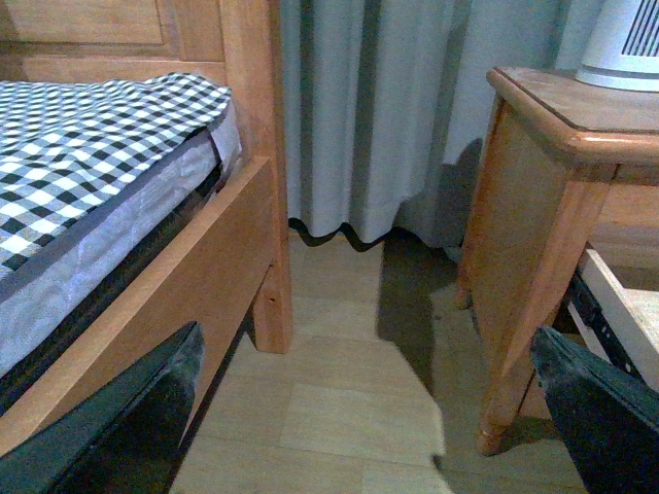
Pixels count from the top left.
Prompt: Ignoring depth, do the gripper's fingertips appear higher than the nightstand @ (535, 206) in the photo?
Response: no

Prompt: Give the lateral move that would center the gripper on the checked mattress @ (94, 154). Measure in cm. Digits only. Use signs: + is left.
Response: 18.0

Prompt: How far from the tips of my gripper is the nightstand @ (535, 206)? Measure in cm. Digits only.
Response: 42.5

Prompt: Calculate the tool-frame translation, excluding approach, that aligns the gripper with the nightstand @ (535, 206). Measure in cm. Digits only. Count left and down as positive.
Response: (-22.3, 11.4)

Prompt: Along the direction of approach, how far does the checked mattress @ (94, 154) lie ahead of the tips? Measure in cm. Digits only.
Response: 21.7

